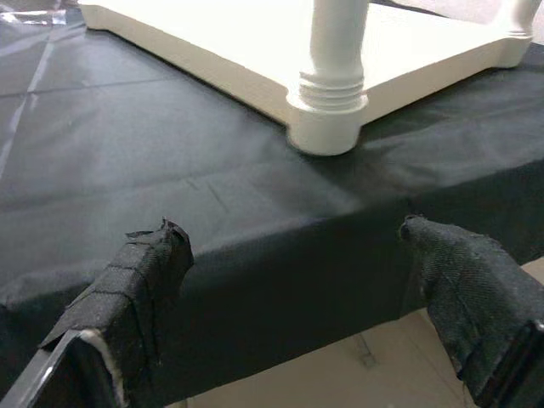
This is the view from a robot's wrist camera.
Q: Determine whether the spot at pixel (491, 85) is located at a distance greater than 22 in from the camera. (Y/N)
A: N
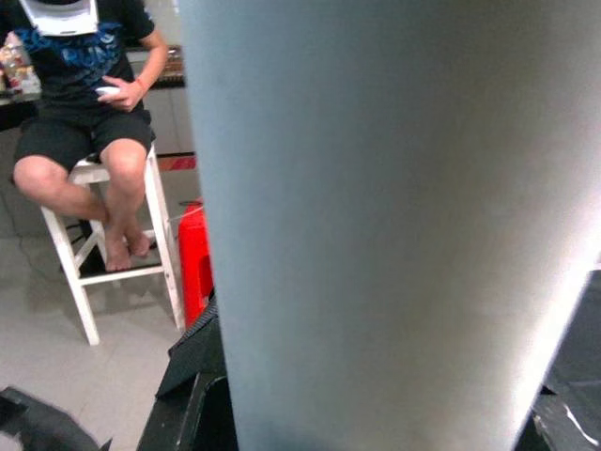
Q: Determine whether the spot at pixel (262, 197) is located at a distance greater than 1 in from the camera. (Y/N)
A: Y
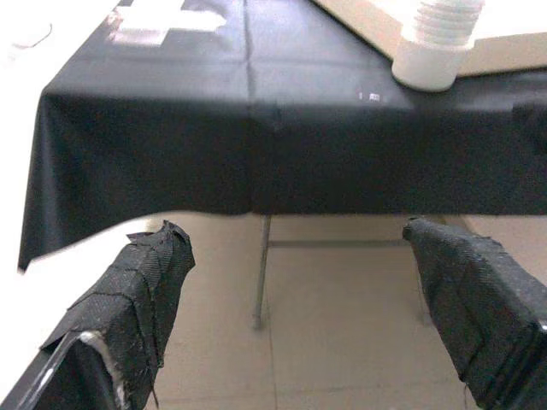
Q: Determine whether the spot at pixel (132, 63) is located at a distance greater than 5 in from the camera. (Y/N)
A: Y
